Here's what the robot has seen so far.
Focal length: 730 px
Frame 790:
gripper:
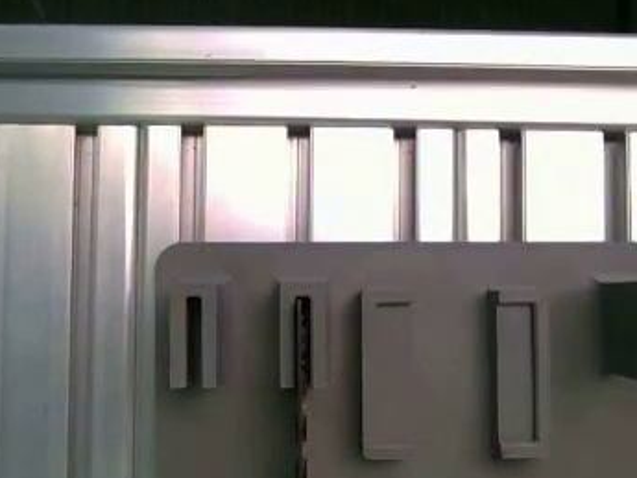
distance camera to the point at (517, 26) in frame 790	1123 mm.
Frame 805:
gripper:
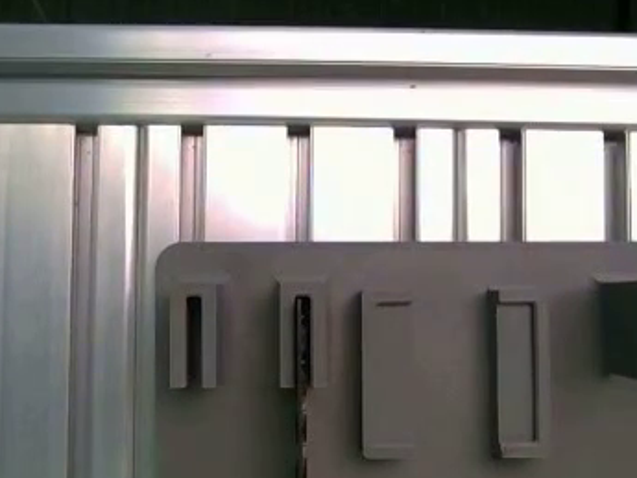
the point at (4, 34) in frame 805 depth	270 mm.
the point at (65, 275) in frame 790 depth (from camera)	265 mm.
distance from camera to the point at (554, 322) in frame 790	268 mm.
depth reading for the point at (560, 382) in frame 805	267 mm.
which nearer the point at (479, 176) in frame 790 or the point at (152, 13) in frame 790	The point at (479, 176) in frame 790.
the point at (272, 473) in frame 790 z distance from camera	258 mm.
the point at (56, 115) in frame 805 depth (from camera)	269 mm.
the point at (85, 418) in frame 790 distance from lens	261 mm.
